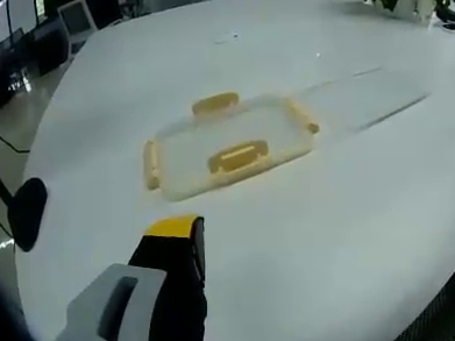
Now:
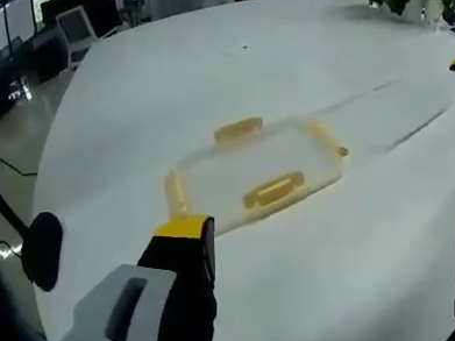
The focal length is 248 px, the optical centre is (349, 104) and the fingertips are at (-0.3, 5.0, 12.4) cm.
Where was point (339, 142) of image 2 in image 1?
[310, 119]
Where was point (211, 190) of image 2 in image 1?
[182, 156]
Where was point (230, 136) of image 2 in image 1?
[208, 110]
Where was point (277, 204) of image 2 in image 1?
[242, 171]
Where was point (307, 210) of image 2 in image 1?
[274, 179]
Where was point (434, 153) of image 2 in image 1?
[408, 135]
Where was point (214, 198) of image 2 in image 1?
[185, 164]
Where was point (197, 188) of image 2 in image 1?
[170, 155]
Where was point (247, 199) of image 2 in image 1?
[211, 163]
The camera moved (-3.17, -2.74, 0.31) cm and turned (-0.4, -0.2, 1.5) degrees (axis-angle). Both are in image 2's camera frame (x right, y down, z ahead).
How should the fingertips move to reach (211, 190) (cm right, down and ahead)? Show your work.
Match in image 1: (182, 156)
Lens distortion: too large to triangulate
Depth by eye ≈ 21.5 cm
Right of the camera ≈ -14.2 cm
Down from the camera ≈ 8.8 cm
Offset = (right, down, depth) - fingertips = (-14.2, 8.8, 21.5) - (-0.3, 5.0, 12.4) = (-13.9, 3.8, 9.1) cm
Is that point where the fingertips would close? no
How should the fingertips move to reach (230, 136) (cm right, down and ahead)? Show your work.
Match in image 1: (208, 110)
Lens distortion: too large to triangulate
Depth by eye ≈ 25.5 cm
Right of the camera ≈ -13.3 cm
Down from the camera ≈ 3.6 cm
Offset = (right, down, depth) - fingertips = (-13.3, 3.6, 25.5) - (-0.3, 5.0, 12.4) = (-13.0, -1.4, 13.1) cm
Is that point where the fingertips would close? no
